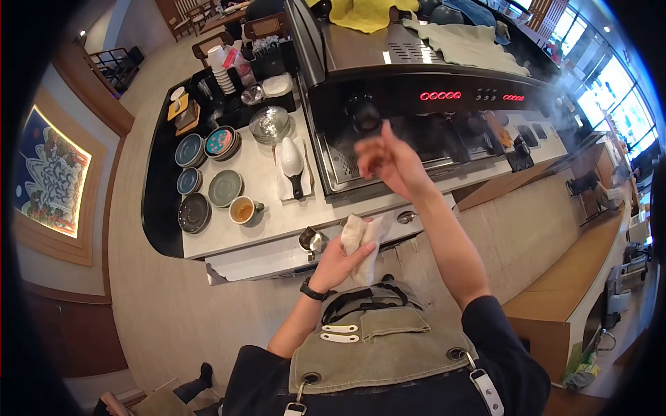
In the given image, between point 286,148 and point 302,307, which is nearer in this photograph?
point 302,307

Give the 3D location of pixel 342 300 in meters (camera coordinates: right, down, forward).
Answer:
(0.003, 0.232, 0.511)

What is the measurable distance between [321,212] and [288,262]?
0.695 ft

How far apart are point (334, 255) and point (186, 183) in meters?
0.669

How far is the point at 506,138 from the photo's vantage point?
0.568 metres

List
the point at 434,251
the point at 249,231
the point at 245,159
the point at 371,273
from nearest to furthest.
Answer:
the point at 434,251 → the point at 371,273 → the point at 249,231 → the point at 245,159

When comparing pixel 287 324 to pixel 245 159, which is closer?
pixel 287 324

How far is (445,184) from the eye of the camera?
68.3 cm

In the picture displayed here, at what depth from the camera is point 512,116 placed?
0.784m

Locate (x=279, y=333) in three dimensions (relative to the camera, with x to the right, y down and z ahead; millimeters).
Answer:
(-129, 258, 378)

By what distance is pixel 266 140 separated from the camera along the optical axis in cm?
72.8

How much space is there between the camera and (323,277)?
0.387 m

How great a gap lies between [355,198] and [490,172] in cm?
58.6

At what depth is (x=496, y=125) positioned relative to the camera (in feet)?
1.866

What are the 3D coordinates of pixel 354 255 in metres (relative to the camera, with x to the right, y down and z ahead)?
(0.023, 0.084, 0.383)

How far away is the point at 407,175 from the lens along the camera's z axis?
0.324 metres

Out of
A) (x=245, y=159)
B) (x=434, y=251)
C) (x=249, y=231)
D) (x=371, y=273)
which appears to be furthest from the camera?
(x=245, y=159)

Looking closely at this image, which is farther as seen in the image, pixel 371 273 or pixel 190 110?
pixel 190 110

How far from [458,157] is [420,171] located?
12.94 inches

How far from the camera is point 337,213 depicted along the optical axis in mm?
657

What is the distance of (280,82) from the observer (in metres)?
0.657

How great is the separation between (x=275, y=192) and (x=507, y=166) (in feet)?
3.110

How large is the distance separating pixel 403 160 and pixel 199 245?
708mm
